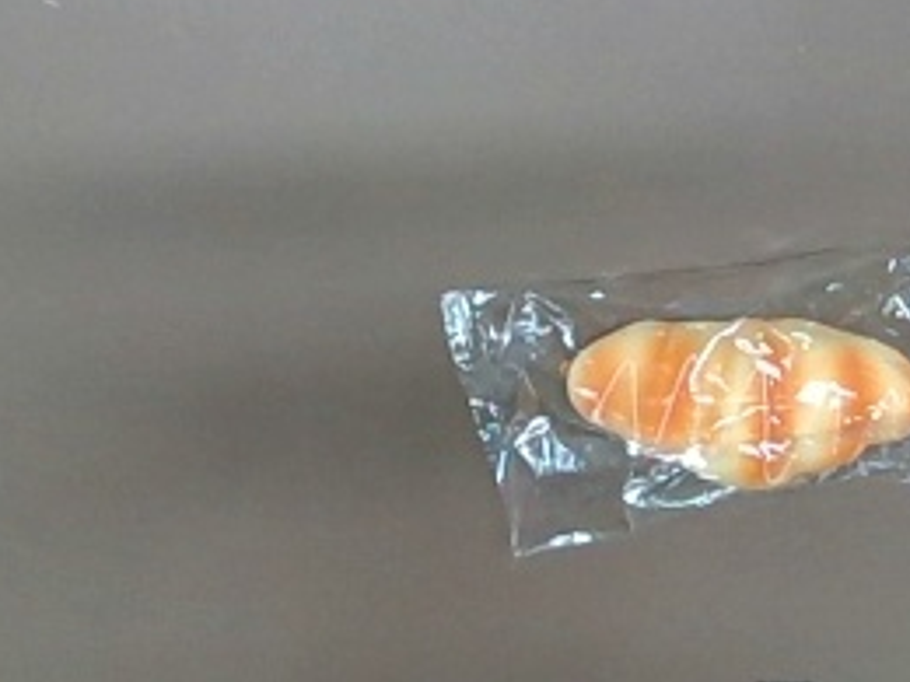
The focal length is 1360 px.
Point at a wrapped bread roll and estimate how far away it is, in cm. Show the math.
Pixel: (743, 400)
Edges: (750, 320), (750, 487)
Span in the image = 487 - 320 = 167 px
Physical span: about 6.1 cm
Distance = focal length * physical span / span in the image = 1360 * 6.1 / 167 = 49.7 cm
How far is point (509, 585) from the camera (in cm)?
53.2
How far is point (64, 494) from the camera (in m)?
0.524
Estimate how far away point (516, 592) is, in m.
0.532
